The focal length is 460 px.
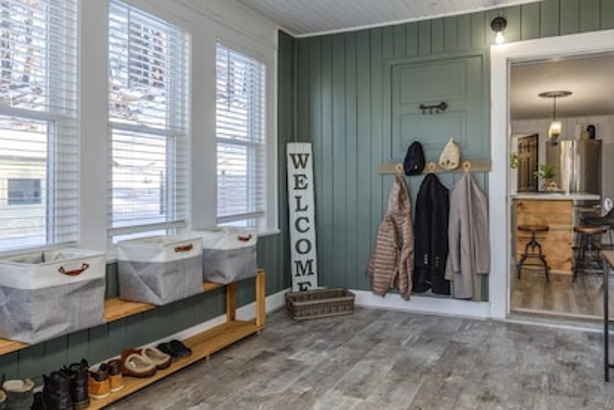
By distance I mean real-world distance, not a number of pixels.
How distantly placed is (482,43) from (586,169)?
5878 millimetres

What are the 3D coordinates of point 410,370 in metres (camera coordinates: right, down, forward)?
(0.65, 1.03, 2.84)

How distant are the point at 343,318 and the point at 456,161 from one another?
1.67 m

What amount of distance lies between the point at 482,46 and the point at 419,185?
1307 millimetres

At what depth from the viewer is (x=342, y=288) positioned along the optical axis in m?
4.42

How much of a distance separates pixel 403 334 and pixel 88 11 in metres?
2.96

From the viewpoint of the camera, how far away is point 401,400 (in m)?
2.45

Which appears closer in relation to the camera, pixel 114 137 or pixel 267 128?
pixel 114 137

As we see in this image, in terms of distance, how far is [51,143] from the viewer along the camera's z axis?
104 inches

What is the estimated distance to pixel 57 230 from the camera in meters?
2.66

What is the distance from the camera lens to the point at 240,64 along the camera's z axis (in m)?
3.99

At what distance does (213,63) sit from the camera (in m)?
3.62

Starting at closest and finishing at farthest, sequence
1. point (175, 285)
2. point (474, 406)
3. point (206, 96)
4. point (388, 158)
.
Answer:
point (474, 406), point (175, 285), point (206, 96), point (388, 158)

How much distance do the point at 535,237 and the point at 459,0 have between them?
3.52 meters

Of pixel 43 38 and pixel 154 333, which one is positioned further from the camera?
pixel 154 333

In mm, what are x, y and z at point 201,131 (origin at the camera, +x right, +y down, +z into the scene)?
(-755, -540, 3539)

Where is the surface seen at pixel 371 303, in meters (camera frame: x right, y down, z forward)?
(0.62, 0.93, 4.34)

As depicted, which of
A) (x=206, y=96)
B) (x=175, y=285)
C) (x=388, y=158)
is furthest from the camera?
(x=388, y=158)

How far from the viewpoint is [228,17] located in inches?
148

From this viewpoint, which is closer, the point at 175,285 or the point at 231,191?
the point at 175,285

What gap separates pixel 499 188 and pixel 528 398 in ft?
6.14

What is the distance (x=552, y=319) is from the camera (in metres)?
3.64

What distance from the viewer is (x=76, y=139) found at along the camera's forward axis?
8.92 ft
